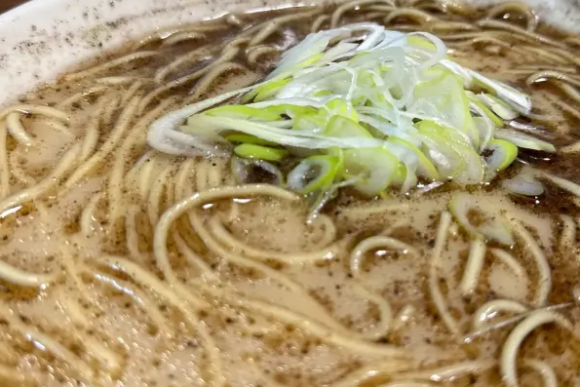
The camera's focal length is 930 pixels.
Query: I'd like to know the distance between the sliced green onion at <362, 117> and point <76, 234>. I need it in cm. Round it.
Result: 6
Query: Based on this photo, what's the distance between point <502, 245> and point <146, 243> in cm? Round it.
Result: 6
Query: For this image, determine the depth of point <240, 262>. I need it in cm. Round it.
Result: 16
Query: What's the range from the camera to point <146, 243> in cm? Round it.
Result: 17
Query: How far does the camera sit from the sliced green onion at <362, 117> in cm? Round it.
Result: 18
